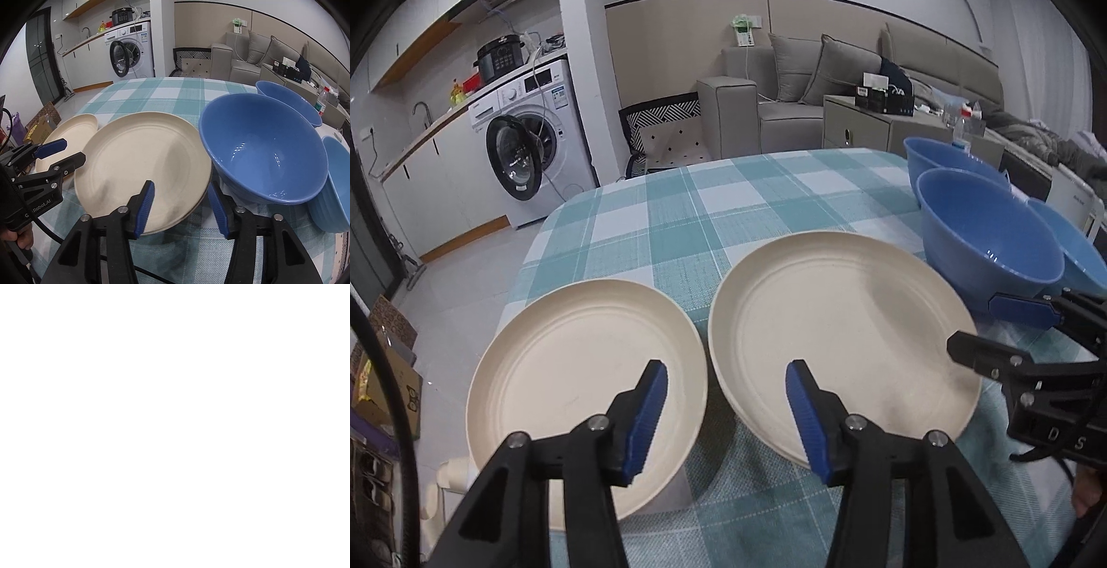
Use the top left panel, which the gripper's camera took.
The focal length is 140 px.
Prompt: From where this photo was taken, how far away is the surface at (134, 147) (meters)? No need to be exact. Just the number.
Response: 0.22

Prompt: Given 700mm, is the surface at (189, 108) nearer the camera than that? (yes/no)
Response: yes

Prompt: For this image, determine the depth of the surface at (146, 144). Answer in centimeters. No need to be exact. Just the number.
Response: 22

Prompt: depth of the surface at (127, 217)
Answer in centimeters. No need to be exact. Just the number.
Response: 7

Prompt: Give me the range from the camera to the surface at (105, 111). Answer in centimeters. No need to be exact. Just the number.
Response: 32

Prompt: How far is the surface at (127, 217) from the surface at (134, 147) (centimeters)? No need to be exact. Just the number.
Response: 16

